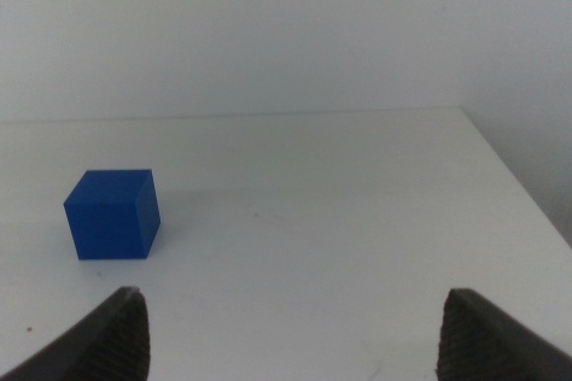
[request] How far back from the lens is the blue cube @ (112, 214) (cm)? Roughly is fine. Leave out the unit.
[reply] 39
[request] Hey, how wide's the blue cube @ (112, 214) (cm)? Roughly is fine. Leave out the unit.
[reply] 7
